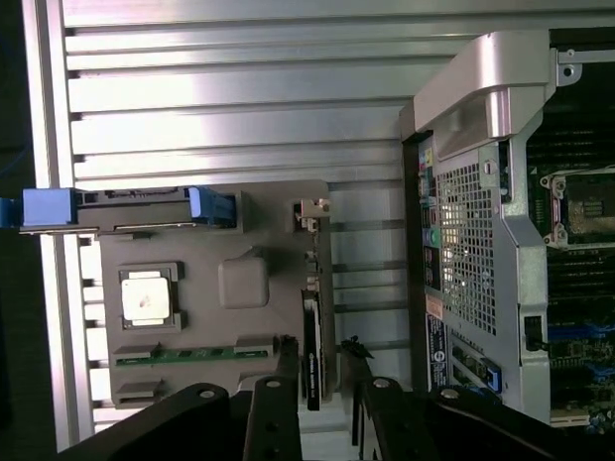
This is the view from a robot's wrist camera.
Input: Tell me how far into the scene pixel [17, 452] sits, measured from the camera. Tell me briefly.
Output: 118.2 centimeters, roughly.
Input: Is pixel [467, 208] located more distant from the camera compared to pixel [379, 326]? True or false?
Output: False
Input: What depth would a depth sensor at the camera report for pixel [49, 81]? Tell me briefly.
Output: I'd say 36.4 centimeters.
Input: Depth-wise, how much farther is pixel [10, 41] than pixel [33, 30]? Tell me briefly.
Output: Pixel [10, 41] is farther by 81.2 centimeters.
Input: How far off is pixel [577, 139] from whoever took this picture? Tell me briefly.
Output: It's roughly 36.9 centimeters from the lens.
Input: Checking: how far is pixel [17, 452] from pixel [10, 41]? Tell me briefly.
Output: Close to 126.8 centimeters.
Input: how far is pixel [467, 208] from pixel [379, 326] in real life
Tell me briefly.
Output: I get 16.2 centimeters.
